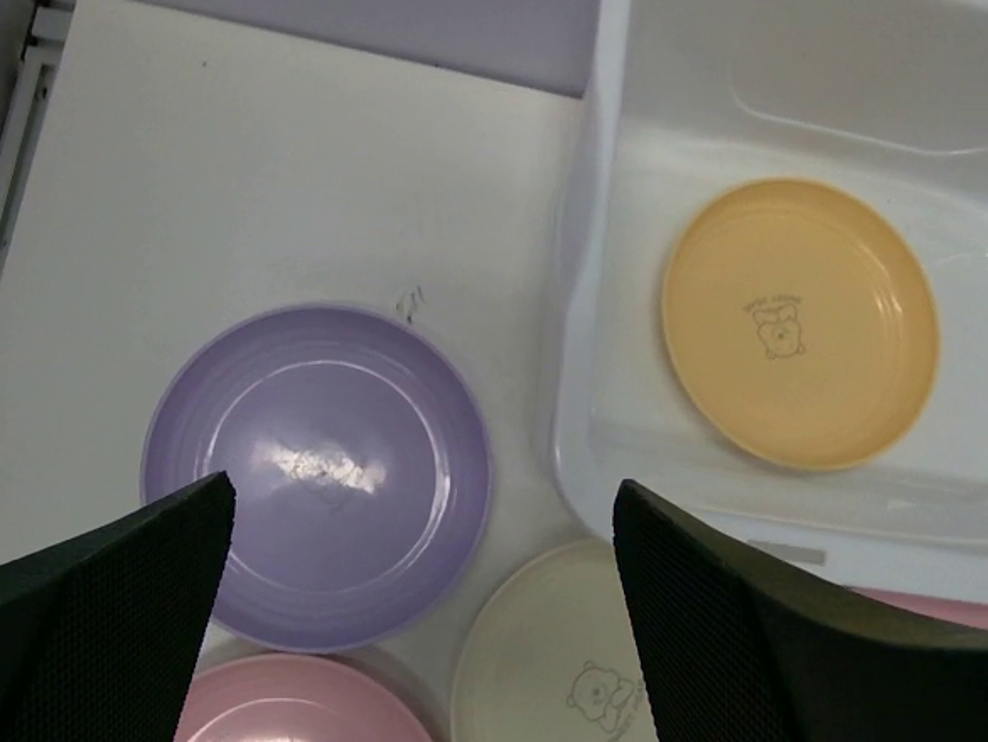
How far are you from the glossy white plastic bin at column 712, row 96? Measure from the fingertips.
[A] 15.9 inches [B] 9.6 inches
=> A
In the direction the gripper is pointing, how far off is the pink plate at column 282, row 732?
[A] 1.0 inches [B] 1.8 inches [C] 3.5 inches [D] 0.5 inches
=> D
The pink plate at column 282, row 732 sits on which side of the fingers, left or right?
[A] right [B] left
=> B
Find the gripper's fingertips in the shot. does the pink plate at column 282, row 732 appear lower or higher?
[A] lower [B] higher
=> A
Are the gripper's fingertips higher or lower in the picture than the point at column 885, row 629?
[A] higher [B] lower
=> A
